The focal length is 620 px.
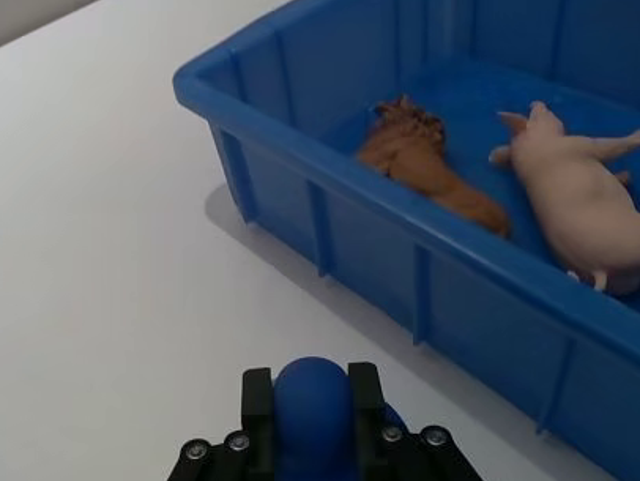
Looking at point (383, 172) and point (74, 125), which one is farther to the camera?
point (74, 125)

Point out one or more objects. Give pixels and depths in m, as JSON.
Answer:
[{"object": "small blue ball", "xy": [314, 421], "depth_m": 0.162}]

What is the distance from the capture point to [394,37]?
0.991ft

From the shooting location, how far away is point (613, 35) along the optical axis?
0.269m

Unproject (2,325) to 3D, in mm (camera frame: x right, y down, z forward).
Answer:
(-129, 35, 248)

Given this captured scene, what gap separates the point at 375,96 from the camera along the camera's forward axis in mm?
312

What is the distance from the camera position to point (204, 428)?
21.2cm

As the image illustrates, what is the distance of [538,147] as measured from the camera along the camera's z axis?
23.6cm

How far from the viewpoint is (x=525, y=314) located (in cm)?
16.3

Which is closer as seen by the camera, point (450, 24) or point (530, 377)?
point (530, 377)

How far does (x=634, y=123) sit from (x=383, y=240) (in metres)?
0.158

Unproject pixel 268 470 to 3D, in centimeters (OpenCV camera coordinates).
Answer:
(-1.2, 5.3, 14.9)

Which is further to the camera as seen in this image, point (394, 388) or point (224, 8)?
point (224, 8)

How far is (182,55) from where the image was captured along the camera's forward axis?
37.5 centimetres

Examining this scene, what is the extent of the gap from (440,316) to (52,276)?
16.5 centimetres

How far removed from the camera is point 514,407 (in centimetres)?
20.4

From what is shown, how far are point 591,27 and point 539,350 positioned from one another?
0.565 ft

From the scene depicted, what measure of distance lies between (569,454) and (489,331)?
0.045 metres
